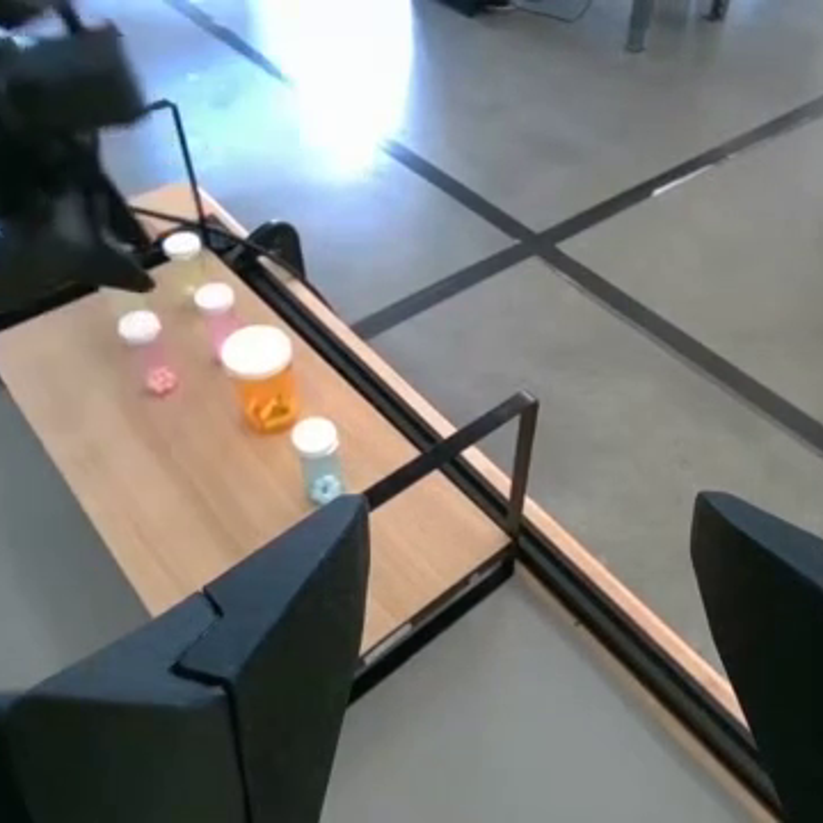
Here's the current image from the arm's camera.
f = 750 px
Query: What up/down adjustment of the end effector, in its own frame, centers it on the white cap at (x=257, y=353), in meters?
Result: down 0.077 meters
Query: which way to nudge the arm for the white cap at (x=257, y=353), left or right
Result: left
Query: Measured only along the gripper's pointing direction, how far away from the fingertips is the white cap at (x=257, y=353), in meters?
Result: about 0.367 meters
